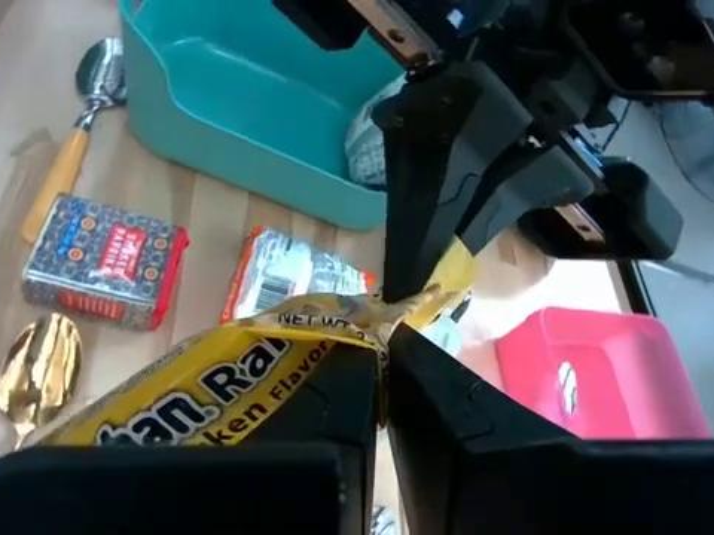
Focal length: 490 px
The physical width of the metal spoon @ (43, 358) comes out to 4.0 cm.
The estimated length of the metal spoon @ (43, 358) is 6.6 cm.
